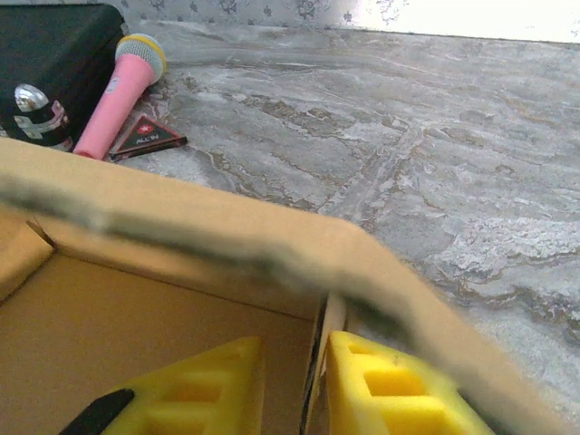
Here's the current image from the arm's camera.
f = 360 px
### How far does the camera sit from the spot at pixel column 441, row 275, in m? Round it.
around 0.23 m

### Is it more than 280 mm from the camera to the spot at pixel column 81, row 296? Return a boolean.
false

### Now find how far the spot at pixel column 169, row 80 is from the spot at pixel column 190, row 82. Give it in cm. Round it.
around 3 cm

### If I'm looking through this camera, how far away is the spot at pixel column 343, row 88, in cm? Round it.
around 39 cm

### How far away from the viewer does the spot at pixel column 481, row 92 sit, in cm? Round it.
around 38 cm

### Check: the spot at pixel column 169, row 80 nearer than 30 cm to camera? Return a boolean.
false

